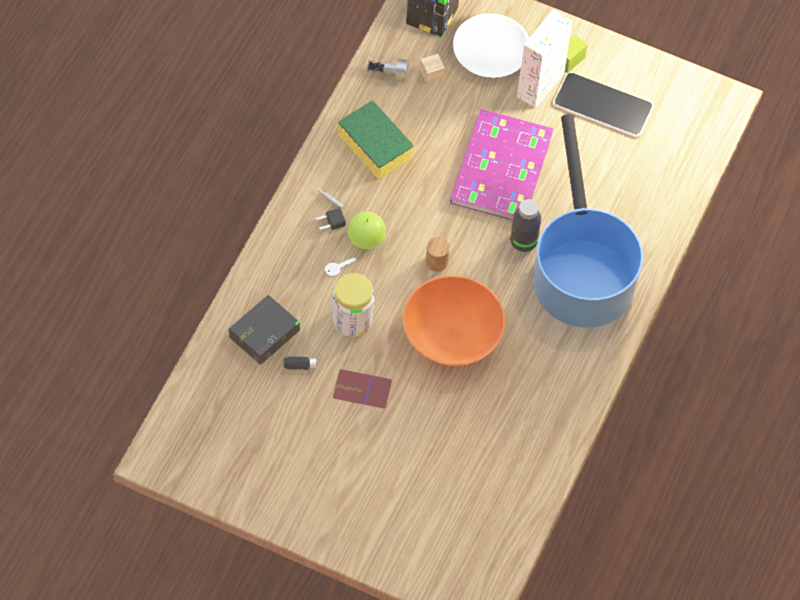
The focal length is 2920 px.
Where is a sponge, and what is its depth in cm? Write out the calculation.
Pixel: (375, 139)
Opposite edges: (352, 113), (399, 165)
Span in pixels = √((399 − 352)² + (165 − 113)²) = 70 px
True span ≈ 11.9 cm
Depth = focal length × true span / span in pixels = 2920 × 11.9 / 70 = 496.4 cm
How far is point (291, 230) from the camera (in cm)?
477.6
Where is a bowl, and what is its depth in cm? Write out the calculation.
Pixel: (453, 320)
Opposite edges: (419, 286), (487, 354)
Span in pixels = √((487 − 419)² + (354 − 286)²) = 96 px
True span ≈ 15.5 cm
Depth = focal length × true span / span in pixels = 2920 × 15.5 / 96 = 471.5 cm
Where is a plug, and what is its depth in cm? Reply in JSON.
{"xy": [333, 219], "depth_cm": 476.9}
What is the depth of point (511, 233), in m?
4.760
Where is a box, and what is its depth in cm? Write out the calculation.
Pixel: (264, 329)
Opposite edges: (243, 348), (286, 310)
Span in pixels = √((286 − 243)² + (348 − 310)²) = 57 px
True span ≈ 9.5 cm
Depth = focal length × true span / span in pixels = 2920 × 9.5 / 57 = 486.7 cm
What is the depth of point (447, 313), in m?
4.705
